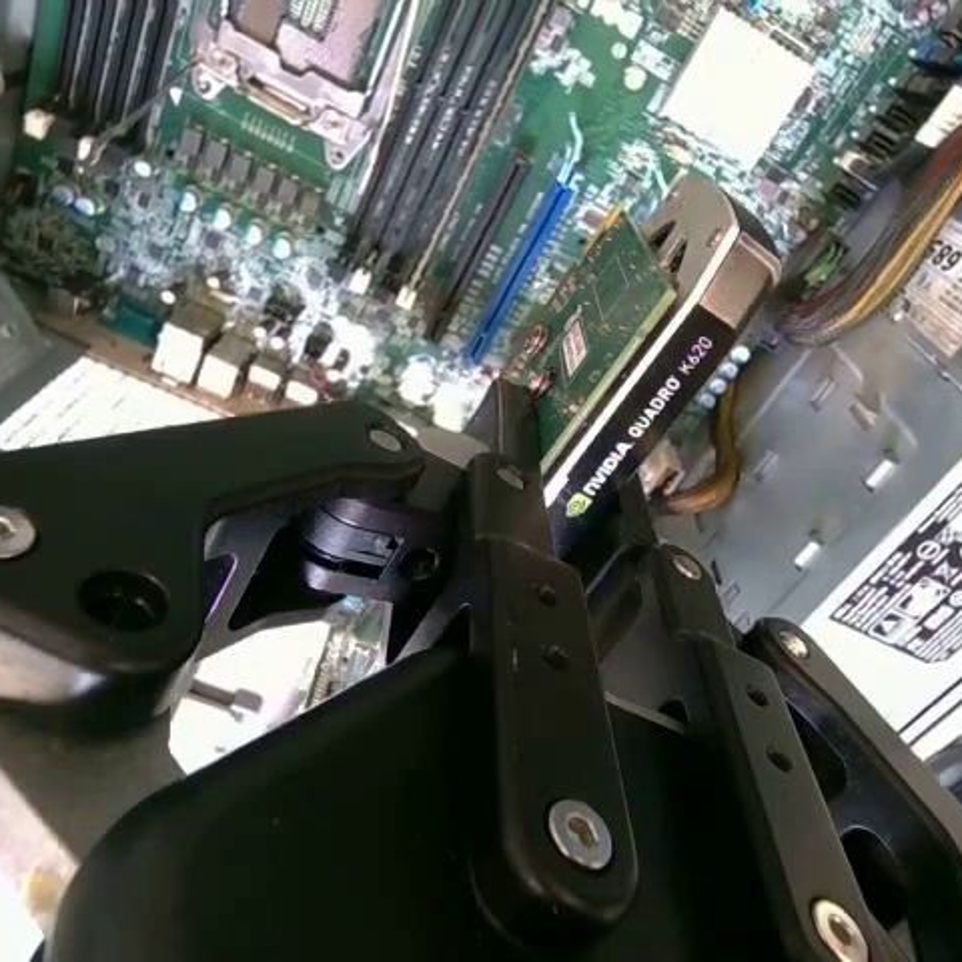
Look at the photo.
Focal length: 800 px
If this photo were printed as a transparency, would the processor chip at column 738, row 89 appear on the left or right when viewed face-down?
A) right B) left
B

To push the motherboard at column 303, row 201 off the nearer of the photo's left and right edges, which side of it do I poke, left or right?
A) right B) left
A

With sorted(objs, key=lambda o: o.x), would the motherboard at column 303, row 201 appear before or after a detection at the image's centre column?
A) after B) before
B

